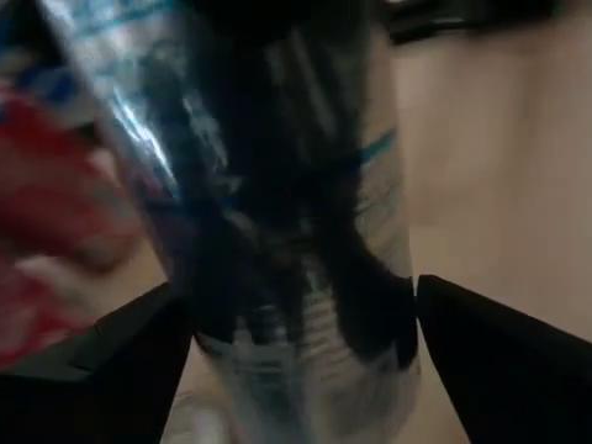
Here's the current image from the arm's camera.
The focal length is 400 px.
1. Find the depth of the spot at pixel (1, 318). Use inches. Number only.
7.0
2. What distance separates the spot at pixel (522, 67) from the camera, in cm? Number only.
39.5
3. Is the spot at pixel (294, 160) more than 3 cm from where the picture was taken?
yes
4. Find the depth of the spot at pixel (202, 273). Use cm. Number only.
7.7
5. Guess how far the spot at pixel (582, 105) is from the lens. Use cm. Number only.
33.8
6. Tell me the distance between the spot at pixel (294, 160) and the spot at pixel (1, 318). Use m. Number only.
0.186
